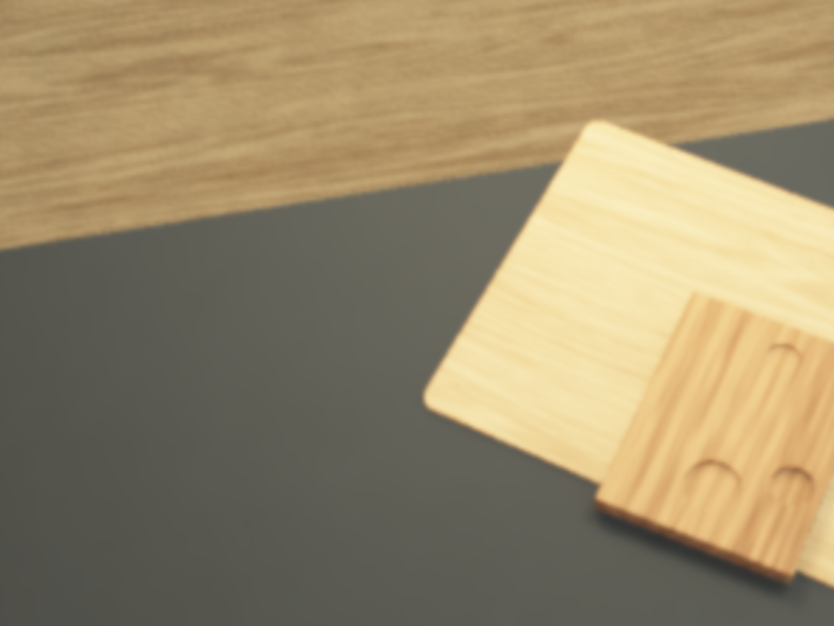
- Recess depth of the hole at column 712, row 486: 4 mm
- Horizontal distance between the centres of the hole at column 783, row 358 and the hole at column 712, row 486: 108 mm
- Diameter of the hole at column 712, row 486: 38 mm
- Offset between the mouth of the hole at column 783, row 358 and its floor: 4 mm
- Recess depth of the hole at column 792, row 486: 5 mm
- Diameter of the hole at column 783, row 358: 24 mm
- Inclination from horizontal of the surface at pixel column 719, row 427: 0°
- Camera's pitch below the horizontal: 58°
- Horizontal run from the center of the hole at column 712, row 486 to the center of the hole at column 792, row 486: 51 mm
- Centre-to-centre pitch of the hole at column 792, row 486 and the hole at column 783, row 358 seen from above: 94 mm
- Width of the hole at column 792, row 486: 29 mm
